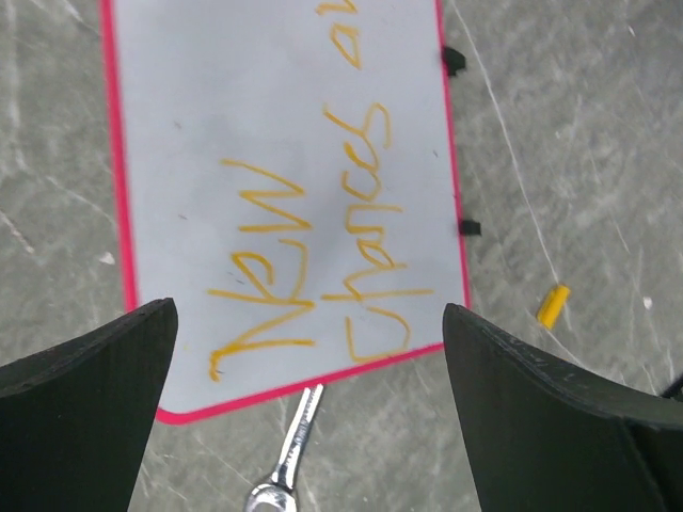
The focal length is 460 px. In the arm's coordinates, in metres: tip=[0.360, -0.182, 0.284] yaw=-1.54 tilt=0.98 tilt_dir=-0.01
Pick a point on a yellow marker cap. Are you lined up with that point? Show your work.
Yellow marker cap: at (556, 298)
Spot straight below the gripper: (305, 306)
Offset right in the picture ≈ 0.232 m
Offset up in the picture ≈ 0.007 m
Picture right, in the arm's axes = (cos(yaw), sin(yaw)) = (cos(-1.54), sin(-1.54)) = (0.031, -1.000)
Picture up, in the arm's axes = (-sin(yaw), cos(yaw)) = (1.000, 0.031)
Move = offset right * picture right + offset up * picture up = 0.232 * (0.031, -1.000) + 0.007 * (1.000, 0.031) = (0.014, -0.232) m
New position = tip + move = (0.360, -0.182) + (0.014, -0.232) = (0.374, -0.414) m
Distance to move = sqrt(0.014^2 + (-0.232)^2) = 0.232 m
Lined up (within 0.02 m)? 0.232 >= 0.02, so no
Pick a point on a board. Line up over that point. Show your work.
Board: at (286, 168)
Spot straight below the gripper: (305, 306)
Offset right in the picture ≈ -0.013 m
Offset up in the picture ≈ 0.088 m
Picture right, in the arm's axes = (cos(yaw), sin(yaw)) = (cos(-1.54), sin(-1.54)) = (0.031, -1.000)
Picture up, in the arm's axes = (-sin(yaw), cos(yaw)) = (1.000, 0.031)
Move = offset right * picture right + offset up * picture up = -0.013 * (0.031, -1.000) + 0.088 * (1.000, 0.031) = (0.088, 0.016) m
New position = tip + move = (0.360, -0.182) + (0.088, 0.016) = (0.448, -0.166) m
Distance to move = sqrt(0.088^2 + 0.016^2) = 0.089 m
Lined up to begin with (within 0.02 m)? 0.089 >= 0.02, so no
